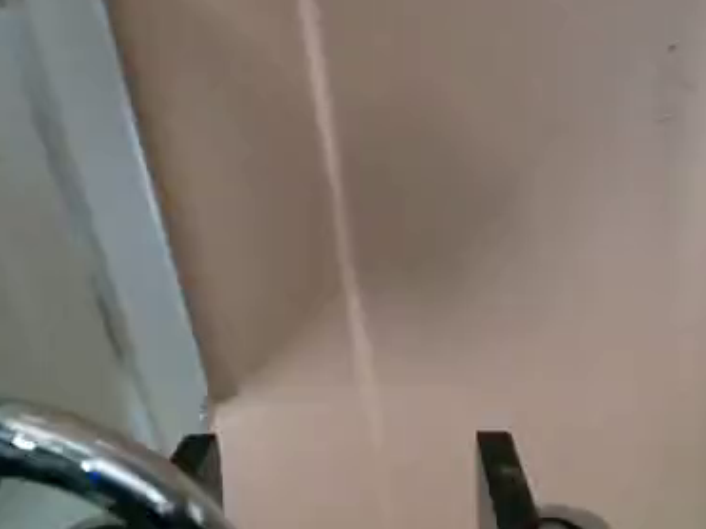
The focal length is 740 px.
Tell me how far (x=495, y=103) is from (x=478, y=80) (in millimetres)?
12

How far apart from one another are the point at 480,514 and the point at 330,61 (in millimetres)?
195

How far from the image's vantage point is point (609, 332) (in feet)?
1.093

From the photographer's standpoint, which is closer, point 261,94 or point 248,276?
point 261,94

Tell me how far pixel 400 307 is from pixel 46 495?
0.669ft

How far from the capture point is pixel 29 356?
7.61 inches

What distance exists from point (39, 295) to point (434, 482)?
0.828 feet

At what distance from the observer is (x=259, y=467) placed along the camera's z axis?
15.75 inches

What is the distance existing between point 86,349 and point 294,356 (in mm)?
143

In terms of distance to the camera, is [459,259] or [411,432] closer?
[459,259]

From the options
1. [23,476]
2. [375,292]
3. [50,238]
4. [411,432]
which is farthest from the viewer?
[411,432]

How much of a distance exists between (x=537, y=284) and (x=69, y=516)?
224mm

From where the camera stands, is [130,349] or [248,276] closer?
[130,349]

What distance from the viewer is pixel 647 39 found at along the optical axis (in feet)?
0.869

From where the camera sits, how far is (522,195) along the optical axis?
11.96 inches

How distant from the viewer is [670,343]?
13.10 inches

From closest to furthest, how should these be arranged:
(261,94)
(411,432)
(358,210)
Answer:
1. (261,94)
2. (358,210)
3. (411,432)

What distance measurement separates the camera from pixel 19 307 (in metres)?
0.190

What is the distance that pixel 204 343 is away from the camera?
1.184 feet

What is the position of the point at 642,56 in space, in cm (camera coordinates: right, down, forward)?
(11.0, -7.9, 26.8)

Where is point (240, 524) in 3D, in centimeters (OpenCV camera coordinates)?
(-6.1, 14.3, 42.4)

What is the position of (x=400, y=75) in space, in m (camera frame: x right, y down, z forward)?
(0.019, -0.074, 0.283)

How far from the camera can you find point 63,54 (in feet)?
0.783
